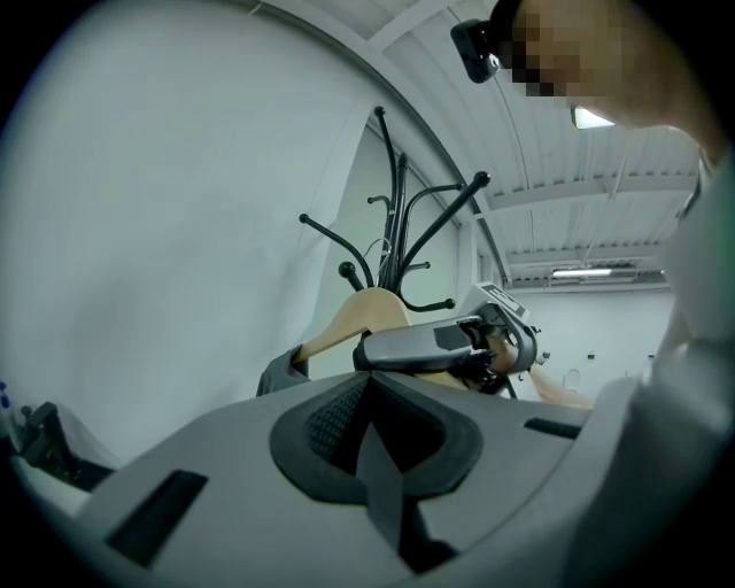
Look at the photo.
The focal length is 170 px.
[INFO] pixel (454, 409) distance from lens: 6 centimetres.
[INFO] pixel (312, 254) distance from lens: 50 centimetres.
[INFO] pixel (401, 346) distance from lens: 11 centimetres.
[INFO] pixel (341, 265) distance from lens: 21 centimetres.
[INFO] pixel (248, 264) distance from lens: 38 centimetres.
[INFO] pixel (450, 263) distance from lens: 168 centimetres.
